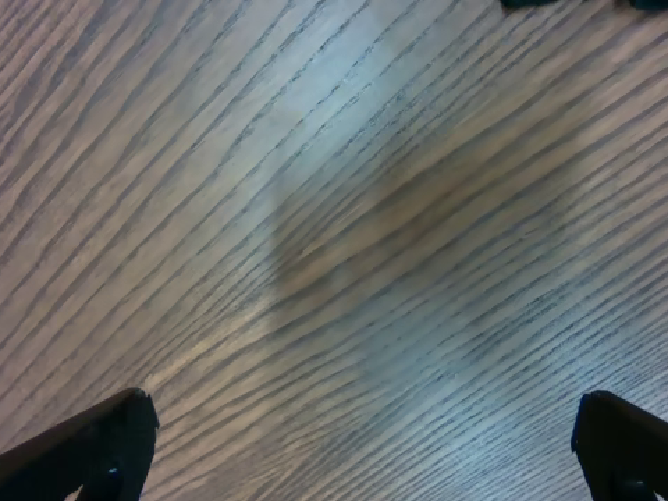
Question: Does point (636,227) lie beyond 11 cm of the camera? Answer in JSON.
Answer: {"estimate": true}

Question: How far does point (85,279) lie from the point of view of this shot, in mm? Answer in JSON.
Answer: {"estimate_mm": 200}

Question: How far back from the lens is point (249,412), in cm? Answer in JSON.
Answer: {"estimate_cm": 20.5}

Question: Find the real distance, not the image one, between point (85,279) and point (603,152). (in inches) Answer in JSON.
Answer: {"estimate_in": 8.4}

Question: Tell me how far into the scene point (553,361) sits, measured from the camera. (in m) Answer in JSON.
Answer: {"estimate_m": 0.178}

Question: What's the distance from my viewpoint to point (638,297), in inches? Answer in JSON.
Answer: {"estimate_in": 6.5}

